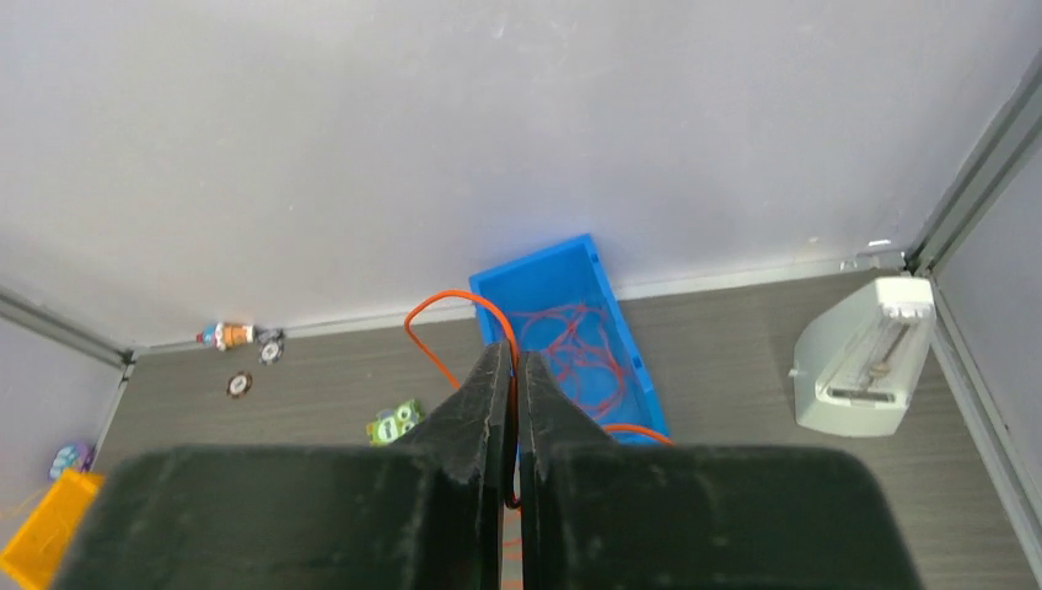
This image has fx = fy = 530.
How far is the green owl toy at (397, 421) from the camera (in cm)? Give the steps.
Physical span ≈ 7.1 cm
Opposite edges: (367, 434), (420, 413)
Apparent span = √((420 - 367)² + (434 - 413)²) = 57 px
Depth = focal length · physical span / apparent span = 530 · 7.1 / 57 = 66.0 cm
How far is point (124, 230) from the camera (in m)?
0.62
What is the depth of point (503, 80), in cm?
45.0
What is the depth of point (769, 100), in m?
0.47
